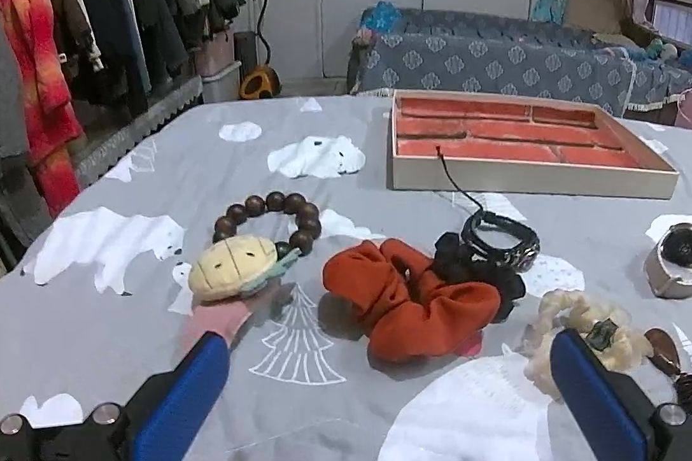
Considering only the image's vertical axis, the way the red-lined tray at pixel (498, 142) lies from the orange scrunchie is up.
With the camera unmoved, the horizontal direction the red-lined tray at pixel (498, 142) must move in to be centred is left.
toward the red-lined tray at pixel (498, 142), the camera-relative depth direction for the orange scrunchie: farther
